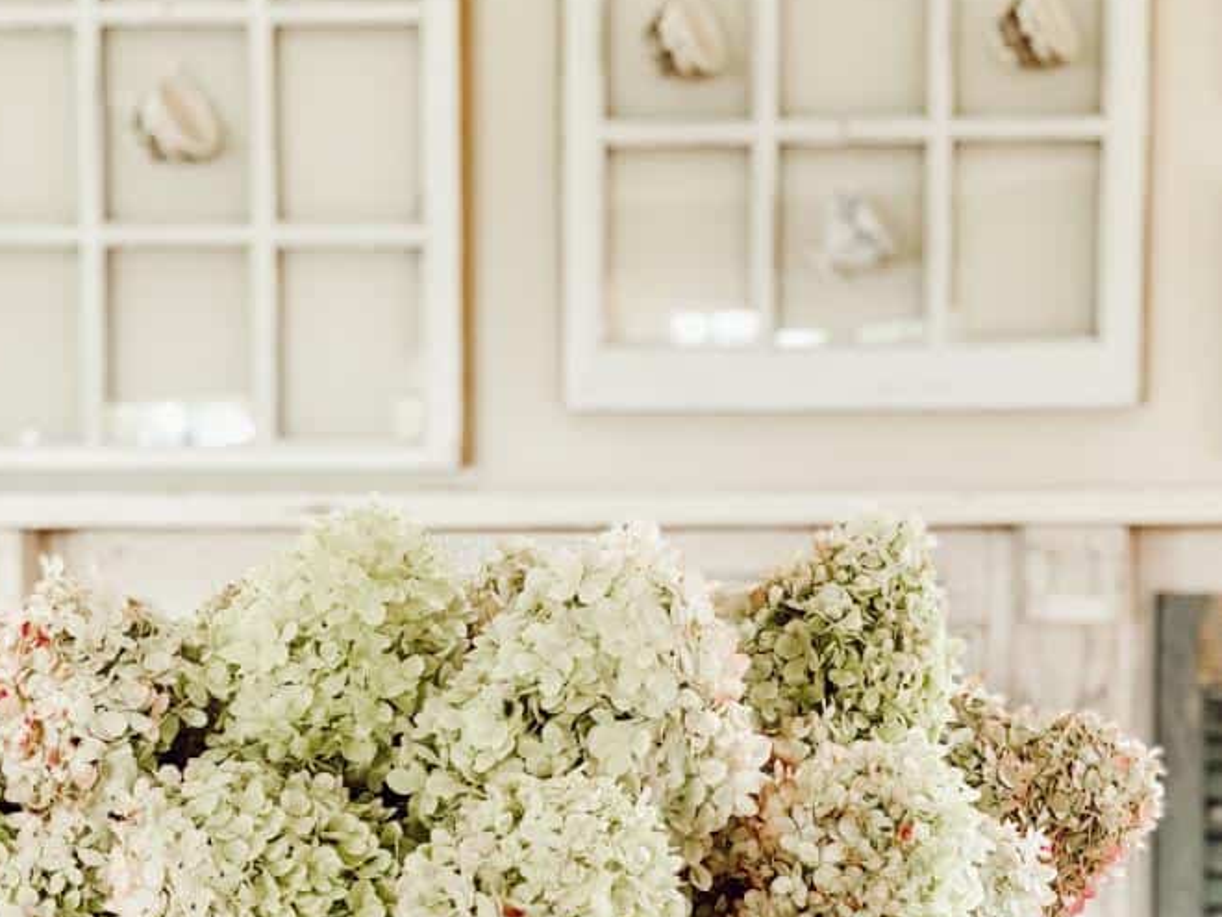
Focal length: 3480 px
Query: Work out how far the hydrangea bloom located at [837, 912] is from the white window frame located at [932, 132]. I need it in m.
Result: 2.58 metres.
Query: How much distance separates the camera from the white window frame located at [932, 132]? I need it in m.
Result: 4.12 metres.
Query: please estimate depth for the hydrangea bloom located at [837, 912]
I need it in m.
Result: 1.69 metres.
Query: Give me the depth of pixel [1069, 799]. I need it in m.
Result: 1.93 metres.
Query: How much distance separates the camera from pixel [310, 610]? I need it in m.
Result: 1.73 metres.
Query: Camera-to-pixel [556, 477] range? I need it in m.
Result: 4.19 metres.
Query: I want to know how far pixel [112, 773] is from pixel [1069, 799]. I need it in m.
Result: 0.54 metres.
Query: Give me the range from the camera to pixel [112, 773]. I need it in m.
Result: 1.74 metres.
